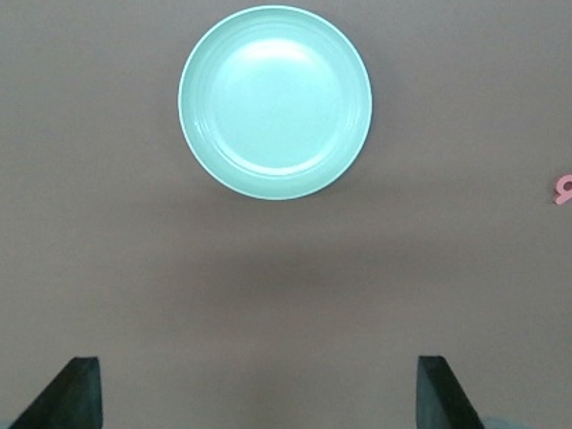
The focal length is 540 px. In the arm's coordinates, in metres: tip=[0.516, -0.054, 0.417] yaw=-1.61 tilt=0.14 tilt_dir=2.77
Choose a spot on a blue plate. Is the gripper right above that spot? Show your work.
Blue plate: pixel (272, 86)
Where the gripper would land: (302, 139)
Gap right in the picture ≈ -0.030 m
Gap up in the picture ≈ 0.055 m
Picture right, in the arm's axes = (cos(yaw), sin(yaw)) = (cos(-1.61), sin(-1.61)) = (-0.039, -0.999)
Picture up, in the arm's axes = (-sin(yaw), cos(yaw)) = (0.999, -0.039)
Move = gap right × picture right + gap up × picture up = -0.030 × (-0.039, -0.999) + 0.055 × (0.999, -0.039) = (0.056, 0.028) m
Goal = tip + move = (0.516, -0.054) + (0.056, 0.028) = (0.572, -0.026) m
Length of the move = √(0.056² + 0.028²) = 0.063 m
Lined up (within 0.02 m)? 0.063 ≥ 0.02, so no
